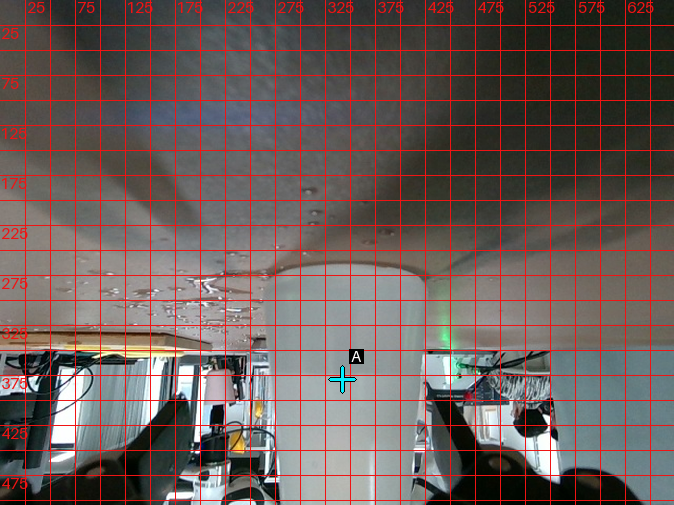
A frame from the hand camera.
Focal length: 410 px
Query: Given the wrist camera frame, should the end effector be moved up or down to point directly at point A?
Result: Up
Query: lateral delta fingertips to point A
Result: 1.2 centimeters right
